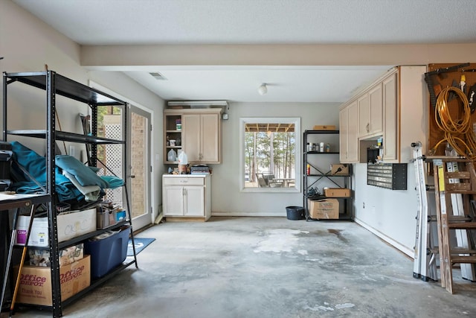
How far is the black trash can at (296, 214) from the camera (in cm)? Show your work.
Opposite edges: (286, 212), (304, 212)
True size ≈ 37.2 cm
Size in the image = 304 - 286 = 18 px
Focal length ≈ 280 px
Distance = focal length * true size / size in the image = 280 * 37.2 / 18 = 578.7 cm
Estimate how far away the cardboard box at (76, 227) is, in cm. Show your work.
Opposite edges: (57, 228), (96, 222)
True size ≈ 32.3 cm
Size in the image = sqrt((96 - 57)^2 + (228 - 222)^2) = 39 px
Distance = focal length * true size / size in the image = 280 * 32.3 / 39 = 231.9 cm
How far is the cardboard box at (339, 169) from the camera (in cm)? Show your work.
Opposite edges: (330, 169), (349, 169)
True size ≈ 38.2 cm
Size in the image = 349 - 330 = 19 px
Distance = focal length * true size / size in the image = 280 * 38.2 / 19 = 562.9 cm
